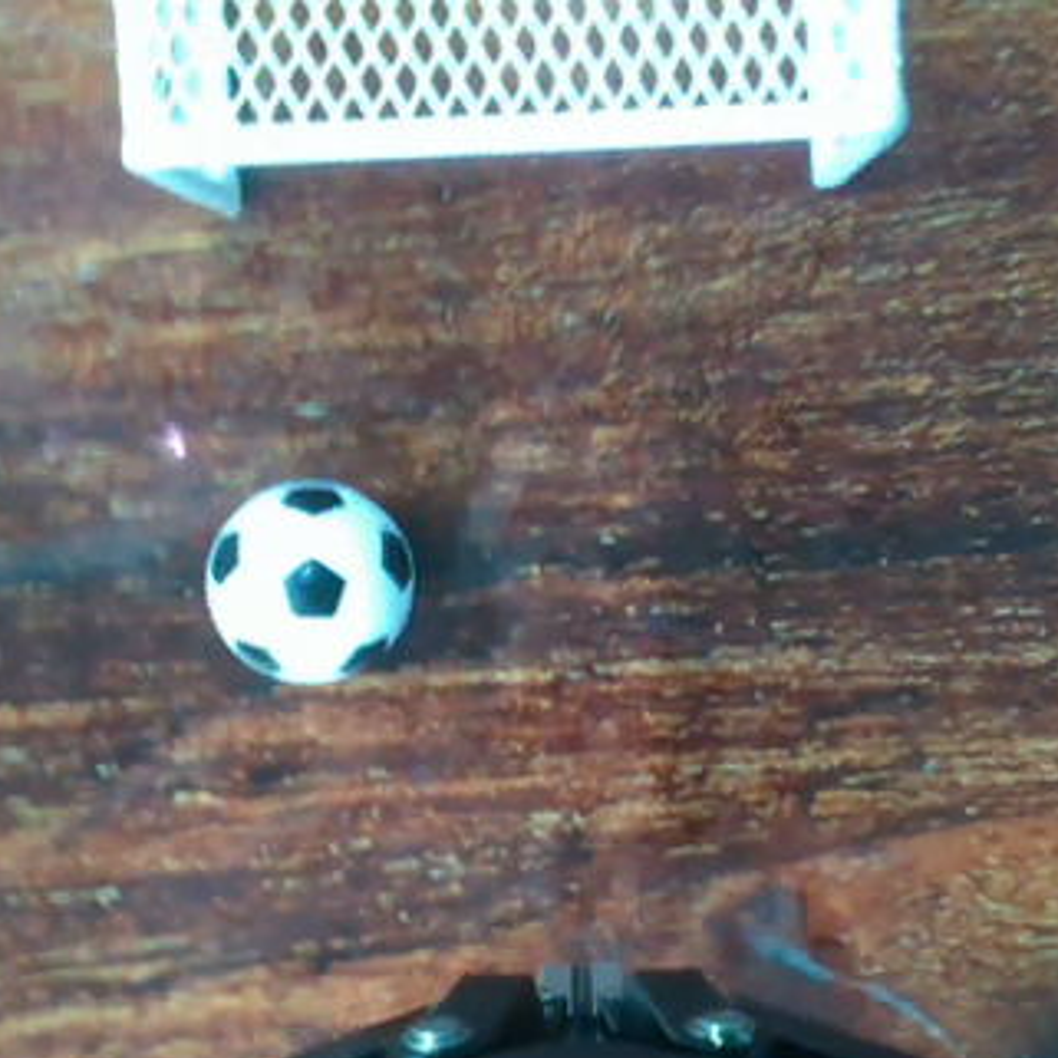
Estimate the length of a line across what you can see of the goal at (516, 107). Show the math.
Actual size ≈ 11.2 cm
Edge pixels: (123, 107), (904, 107)
Size in pixels = 904 − 123 = 781 px
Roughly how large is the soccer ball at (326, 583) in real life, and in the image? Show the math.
Actual size ≈ 3.6 cm
Edge pixels: (205, 583), (413, 583)
Size in pixels = 413 − 205 = 208 px
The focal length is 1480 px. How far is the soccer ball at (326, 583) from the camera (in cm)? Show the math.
Depth = focal length × actual size / size in pixels = 1480 × 3.6 / 208 = 25.6 cm
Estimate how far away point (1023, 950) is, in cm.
29.6
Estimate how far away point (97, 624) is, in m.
0.28
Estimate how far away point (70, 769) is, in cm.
28.6
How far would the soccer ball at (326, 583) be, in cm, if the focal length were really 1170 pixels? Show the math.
Depth = focal length × actual size / size in pixels = 1170 × 3.6 / 208 = 20.2 cm
